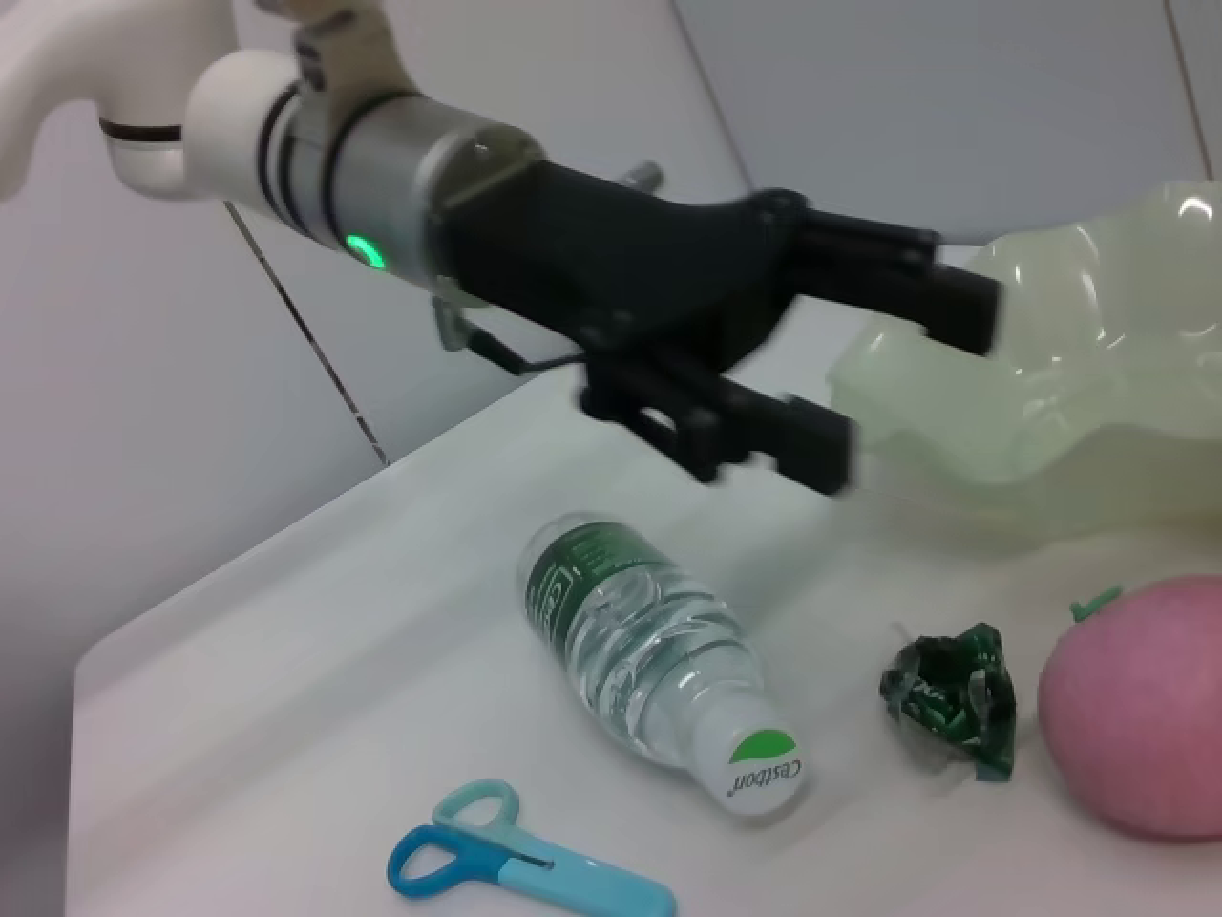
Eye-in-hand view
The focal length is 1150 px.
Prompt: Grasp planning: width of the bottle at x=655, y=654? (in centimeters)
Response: 5.7 centimeters

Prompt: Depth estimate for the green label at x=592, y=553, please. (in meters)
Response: 0.433 meters

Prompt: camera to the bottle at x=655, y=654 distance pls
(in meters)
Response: 0.369 meters

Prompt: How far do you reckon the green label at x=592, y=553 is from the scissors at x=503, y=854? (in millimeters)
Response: 111 millimeters

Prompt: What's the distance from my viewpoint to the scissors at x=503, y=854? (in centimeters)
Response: 38.6 centimeters

